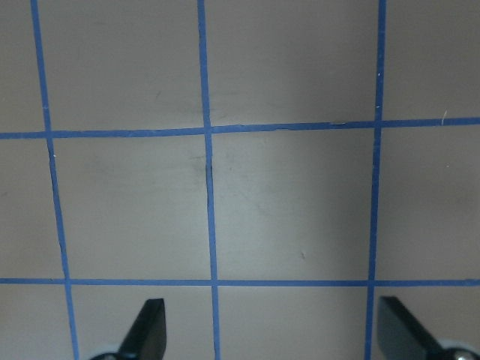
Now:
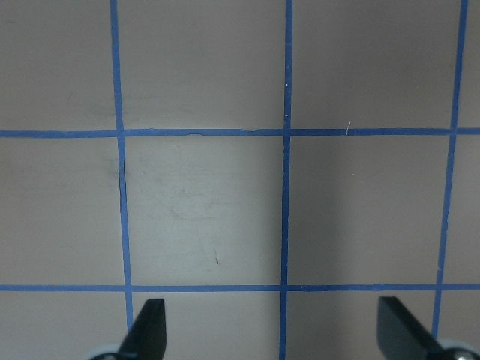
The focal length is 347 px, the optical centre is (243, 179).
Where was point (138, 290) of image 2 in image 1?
[224, 284]
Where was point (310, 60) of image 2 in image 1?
[404, 48]
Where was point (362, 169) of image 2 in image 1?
[458, 160]
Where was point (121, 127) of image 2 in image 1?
[208, 124]
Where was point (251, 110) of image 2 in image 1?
[340, 103]
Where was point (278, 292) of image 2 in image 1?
[365, 288]
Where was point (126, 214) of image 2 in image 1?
[213, 210]
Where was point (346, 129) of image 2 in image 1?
[441, 119]
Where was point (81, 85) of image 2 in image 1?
[169, 83]
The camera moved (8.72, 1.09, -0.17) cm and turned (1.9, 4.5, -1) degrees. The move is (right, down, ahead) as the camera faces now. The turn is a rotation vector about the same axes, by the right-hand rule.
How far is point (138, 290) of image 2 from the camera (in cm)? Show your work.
In image 1: (224, 284)
Lens distortion: small
With the camera's turn undone = (224, 284) rotated by (-1.9, -4.5, 1) degrees = (194, 297)
Disparity in x = 194 − 138 = 56 px
Pixels from centre = 194 − 243 = -49 px
Depth = (focal length × move right − pixels from centre × move ahead) / disparity = (347 × 8.72 − (-49) × (-0.17)) / 56 = (3025.84 − 8.33) / 56 = 3017.51 / 56 = 53.9 cm
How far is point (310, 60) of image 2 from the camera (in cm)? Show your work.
In image 1: (404, 48)
Lens distortion: small
With the camera's turn undone = (404, 48) rotated by (-1.9, -4.5, 1) degrees = (372, 67)
Disparity in x = 372 − 310 = 62 px
Pixels from centre = 372 − 243 = 129 px
Depth = (focal length × move right − pixels from centre × move ahead) / disparity = (347 × 8.72 − 129 × (-0.17)) / 62 = (3025.84 − (-21.93)) / 62 = 3047.77 / 62 = 49.2 cm
